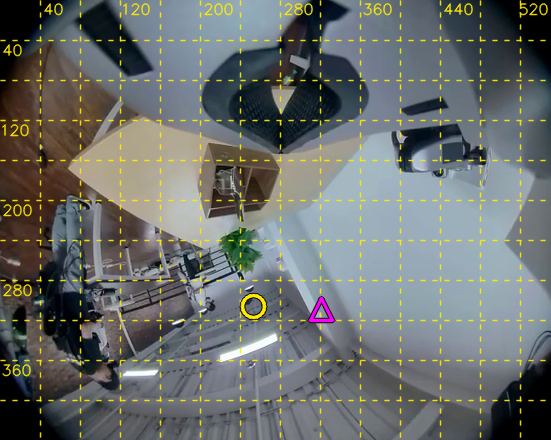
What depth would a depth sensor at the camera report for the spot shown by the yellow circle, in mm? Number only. 4537
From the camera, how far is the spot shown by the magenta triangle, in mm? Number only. 1436
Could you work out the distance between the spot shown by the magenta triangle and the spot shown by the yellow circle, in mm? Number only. 3999
